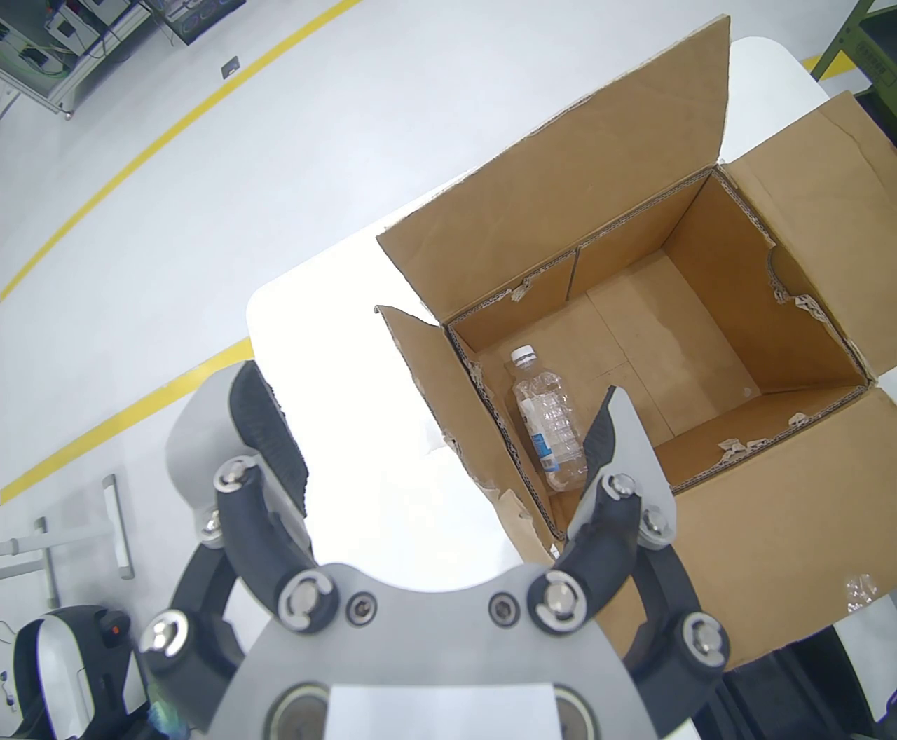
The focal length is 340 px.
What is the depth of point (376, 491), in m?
0.509
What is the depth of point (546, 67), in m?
1.186
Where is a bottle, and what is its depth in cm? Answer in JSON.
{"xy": [543, 401], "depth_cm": 41.6}
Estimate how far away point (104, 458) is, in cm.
152.4
